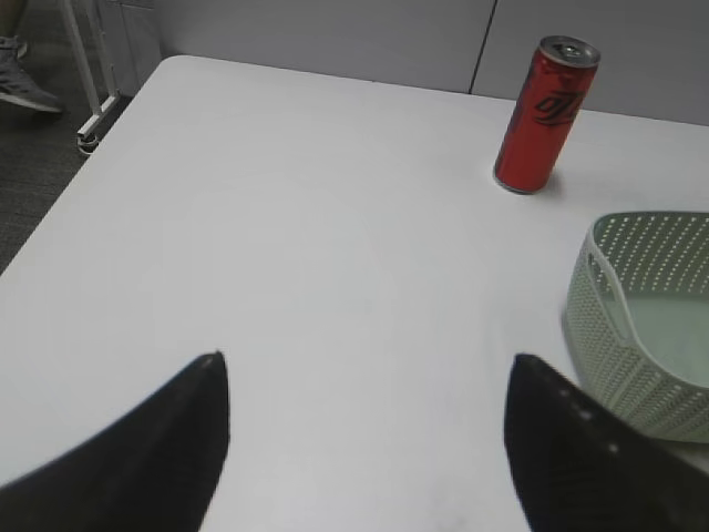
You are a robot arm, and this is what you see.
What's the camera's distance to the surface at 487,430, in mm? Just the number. 389
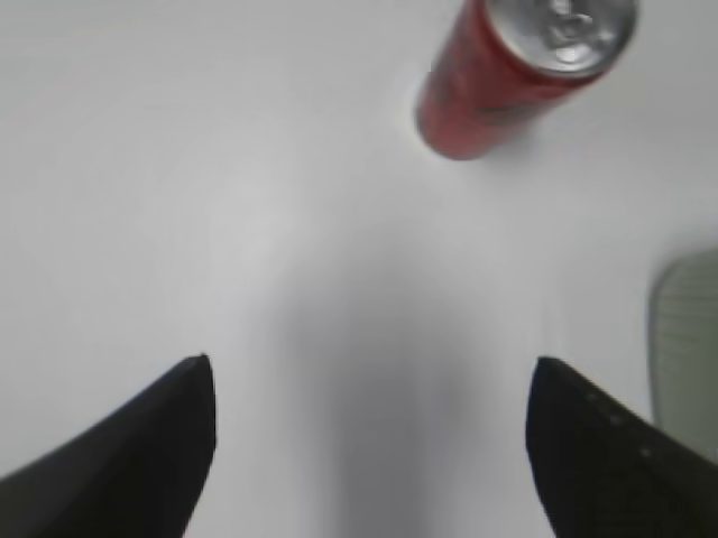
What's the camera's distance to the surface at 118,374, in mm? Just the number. 326
